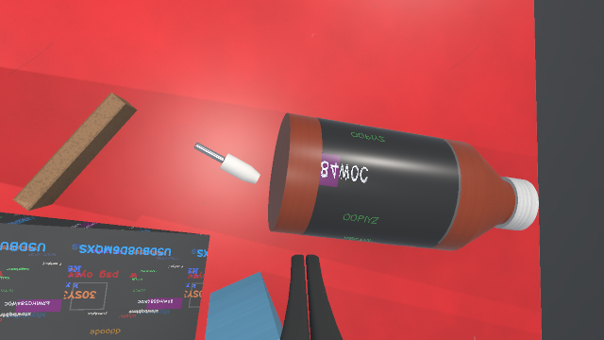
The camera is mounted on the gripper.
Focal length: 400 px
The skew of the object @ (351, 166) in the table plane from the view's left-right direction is 8 degrees.
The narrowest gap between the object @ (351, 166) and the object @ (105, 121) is 79 mm.
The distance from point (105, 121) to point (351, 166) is 120 mm.
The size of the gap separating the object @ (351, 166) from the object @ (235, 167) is 7 mm.
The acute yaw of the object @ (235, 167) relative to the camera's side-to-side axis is 29 degrees.
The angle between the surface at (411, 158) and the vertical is 59 degrees.
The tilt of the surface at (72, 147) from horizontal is 0 degrees.
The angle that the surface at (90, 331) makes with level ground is 15 degrees.
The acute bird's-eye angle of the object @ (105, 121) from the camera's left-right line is 49 degrees.
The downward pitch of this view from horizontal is 79 degrees.
